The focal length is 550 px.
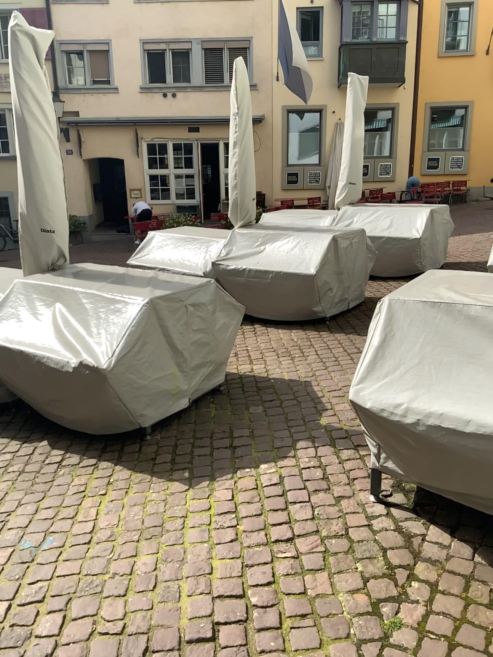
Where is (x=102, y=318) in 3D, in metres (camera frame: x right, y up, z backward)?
(-0.86, 0.02, -3.32)

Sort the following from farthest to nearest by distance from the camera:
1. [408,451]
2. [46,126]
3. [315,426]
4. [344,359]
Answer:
[344,359], [46,126], [315,426], [408,451]

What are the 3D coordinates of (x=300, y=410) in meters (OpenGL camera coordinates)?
(0.35, -0.58, -3.54)

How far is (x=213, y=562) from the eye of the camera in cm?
219

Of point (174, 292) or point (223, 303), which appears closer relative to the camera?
point (174, 292)

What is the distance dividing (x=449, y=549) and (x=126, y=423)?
1922 mm

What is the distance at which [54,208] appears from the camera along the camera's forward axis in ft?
12.5

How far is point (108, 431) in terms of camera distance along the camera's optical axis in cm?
335

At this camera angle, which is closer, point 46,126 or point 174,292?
point 174,292

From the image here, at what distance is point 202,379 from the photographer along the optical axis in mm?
3762

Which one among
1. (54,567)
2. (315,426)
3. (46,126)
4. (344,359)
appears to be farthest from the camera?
(344,359)

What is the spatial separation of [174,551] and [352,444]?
120 cm

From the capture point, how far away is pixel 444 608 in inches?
74.4

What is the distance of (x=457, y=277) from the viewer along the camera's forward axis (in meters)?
2.48

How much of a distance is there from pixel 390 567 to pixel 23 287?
2921 millimetres

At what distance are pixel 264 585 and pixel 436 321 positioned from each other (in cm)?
122

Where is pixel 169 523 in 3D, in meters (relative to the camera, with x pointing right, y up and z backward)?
(-0.34, -0.92, -2.48)

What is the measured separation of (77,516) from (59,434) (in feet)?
3.70

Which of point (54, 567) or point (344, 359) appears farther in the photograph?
point (344, 359)

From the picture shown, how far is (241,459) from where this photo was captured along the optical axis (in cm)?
300

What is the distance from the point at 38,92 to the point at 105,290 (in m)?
1.43

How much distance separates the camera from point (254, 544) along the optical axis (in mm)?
2277

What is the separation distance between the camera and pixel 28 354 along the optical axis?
331cm
